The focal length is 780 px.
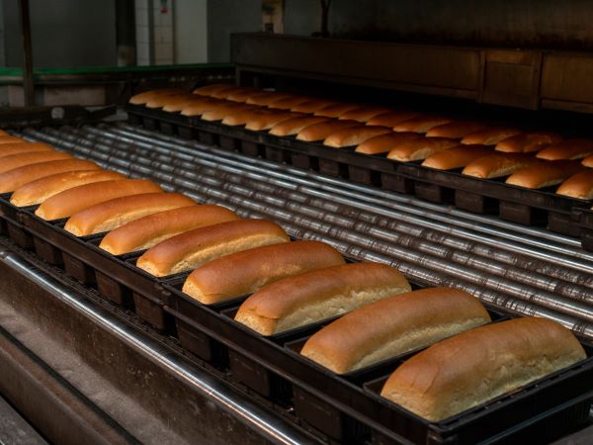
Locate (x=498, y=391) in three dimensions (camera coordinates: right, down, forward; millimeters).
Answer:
(407, 339, 1571)

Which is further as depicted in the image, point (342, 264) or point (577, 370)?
point (342, 264)

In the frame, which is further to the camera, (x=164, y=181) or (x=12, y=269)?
(x=164, y=181)

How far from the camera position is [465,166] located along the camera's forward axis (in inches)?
130

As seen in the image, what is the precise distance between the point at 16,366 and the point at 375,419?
1.19 metres

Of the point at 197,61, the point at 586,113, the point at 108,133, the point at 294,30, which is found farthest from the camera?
the point at 197,61

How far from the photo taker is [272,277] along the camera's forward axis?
204 cm

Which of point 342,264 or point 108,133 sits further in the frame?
point 108,133

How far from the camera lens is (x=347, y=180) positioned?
3703 millimetres

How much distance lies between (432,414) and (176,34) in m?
9.97

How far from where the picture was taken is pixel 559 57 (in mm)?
3500

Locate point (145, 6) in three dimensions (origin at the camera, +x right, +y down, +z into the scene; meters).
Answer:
(-2.05, -2.94, 10.61)

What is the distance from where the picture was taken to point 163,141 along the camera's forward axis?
4555mm

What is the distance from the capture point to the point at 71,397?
2008 mm

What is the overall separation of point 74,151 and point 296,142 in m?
1.33

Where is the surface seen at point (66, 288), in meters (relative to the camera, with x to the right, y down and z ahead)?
(-0.72, 0.20, 2.43)

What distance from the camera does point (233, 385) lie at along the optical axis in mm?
1814

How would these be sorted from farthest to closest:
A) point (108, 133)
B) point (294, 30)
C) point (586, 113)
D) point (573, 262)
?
point (294, 30) → point (108, 133) → point (586, 113) → point (573, 262)

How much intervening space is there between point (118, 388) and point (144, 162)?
210 cm

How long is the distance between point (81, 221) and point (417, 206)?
4.67 feet

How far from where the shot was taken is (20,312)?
266 centimetres

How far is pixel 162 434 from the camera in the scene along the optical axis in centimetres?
192

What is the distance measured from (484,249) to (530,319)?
1.00 m
